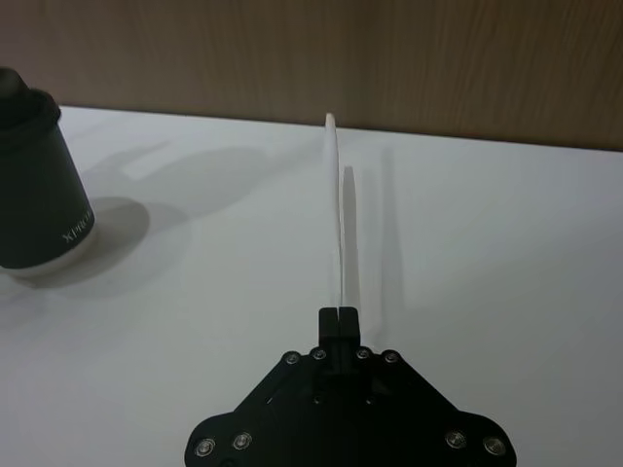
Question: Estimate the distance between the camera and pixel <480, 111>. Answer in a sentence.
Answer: I'd say 0.329 m.

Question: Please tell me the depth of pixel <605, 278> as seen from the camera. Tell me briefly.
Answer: Looks like 0.210 m.

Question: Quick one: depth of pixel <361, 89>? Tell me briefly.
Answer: Looks like 0.347 m.

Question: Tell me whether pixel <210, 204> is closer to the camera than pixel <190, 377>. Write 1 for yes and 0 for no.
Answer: 0

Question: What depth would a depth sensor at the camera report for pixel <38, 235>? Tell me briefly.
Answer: Approximately 0.225 m.

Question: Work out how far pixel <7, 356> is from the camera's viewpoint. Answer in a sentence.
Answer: Pixel <7, 356> sits about 0.189 m away.

